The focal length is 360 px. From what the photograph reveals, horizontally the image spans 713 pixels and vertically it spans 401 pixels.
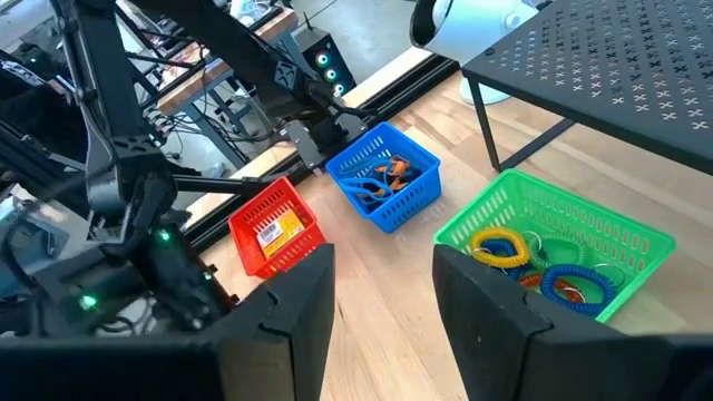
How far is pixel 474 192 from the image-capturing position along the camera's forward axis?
17.60 inches

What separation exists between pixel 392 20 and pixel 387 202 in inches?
123.98

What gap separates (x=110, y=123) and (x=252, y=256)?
24.9 cm

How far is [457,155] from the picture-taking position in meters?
0.506

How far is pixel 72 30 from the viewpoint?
0.333 meters

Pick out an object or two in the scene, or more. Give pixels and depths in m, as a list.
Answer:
- green basket (557, 251): 0.344 m

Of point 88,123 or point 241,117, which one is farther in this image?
point 241,117

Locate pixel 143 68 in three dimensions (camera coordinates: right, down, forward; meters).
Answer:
(-1.185, -0.724, 2.004)

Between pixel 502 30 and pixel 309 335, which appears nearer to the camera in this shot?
pixel 309 335

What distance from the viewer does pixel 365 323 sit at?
0.396 m

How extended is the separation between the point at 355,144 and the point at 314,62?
205.7cm

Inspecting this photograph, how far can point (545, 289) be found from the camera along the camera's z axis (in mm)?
310

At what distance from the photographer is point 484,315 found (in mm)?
76

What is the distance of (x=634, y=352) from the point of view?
0.041 metres

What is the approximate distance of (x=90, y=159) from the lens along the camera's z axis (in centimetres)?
34.2

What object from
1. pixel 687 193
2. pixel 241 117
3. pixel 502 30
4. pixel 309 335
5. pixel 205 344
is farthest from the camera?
pixel 241 117

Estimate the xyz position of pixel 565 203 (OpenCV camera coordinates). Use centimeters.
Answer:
(19.1, 0.5, 32.7)

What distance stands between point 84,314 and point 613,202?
491 mm
